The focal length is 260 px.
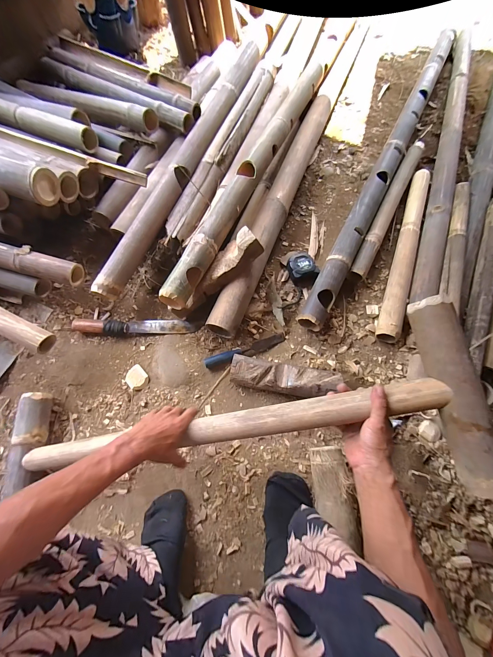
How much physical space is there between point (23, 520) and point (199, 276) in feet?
1.705

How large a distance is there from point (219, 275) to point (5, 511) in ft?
1.771

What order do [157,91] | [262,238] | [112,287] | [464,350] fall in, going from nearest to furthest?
[464,350] → [112,287] → [262,238] → [157,91]

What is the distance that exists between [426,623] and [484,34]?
2.086 metres

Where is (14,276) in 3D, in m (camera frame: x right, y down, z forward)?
(-0.580, -0.130, 0.642)

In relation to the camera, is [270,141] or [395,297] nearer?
[395,297]

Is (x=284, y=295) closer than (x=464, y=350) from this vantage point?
No

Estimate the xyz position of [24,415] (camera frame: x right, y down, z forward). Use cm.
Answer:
(-49.8, 19.6, 57.6)

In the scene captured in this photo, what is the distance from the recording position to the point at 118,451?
367 millimetres

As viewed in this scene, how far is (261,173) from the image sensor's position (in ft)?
2.521

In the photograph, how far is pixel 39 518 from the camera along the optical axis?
10.74 inches

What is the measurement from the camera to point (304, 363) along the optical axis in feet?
2.229

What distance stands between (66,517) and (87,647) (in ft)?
0.501

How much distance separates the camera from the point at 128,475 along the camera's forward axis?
1.926 ft

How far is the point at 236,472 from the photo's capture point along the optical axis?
59.1 cm

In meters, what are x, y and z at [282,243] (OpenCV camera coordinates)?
(0.115, -0.275, 0.833)

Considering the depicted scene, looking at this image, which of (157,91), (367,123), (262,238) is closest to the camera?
(262,238)

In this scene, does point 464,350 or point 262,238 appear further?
point 262,238

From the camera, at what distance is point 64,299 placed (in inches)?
29.02

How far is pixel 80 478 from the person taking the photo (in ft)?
1.047

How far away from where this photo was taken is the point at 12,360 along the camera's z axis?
0.665m

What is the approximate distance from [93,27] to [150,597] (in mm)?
1934

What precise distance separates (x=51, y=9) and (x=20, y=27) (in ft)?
0.644
